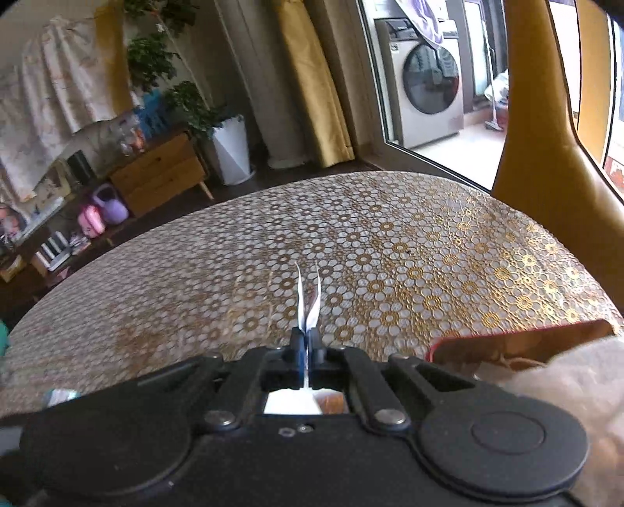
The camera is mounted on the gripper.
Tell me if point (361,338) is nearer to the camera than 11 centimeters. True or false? false
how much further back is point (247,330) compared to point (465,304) about 5.1 centimeters
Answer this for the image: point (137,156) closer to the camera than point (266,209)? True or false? false
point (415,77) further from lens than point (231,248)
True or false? true
